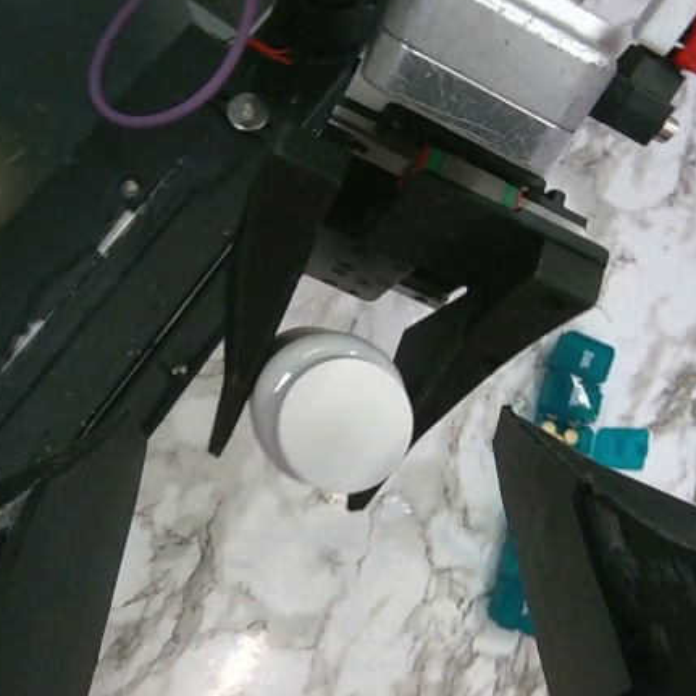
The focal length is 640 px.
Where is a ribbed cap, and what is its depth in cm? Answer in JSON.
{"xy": [330, 404], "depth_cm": 17.6}
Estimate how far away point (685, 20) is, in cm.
11.1
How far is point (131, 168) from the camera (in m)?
0.437
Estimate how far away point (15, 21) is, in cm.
44.7
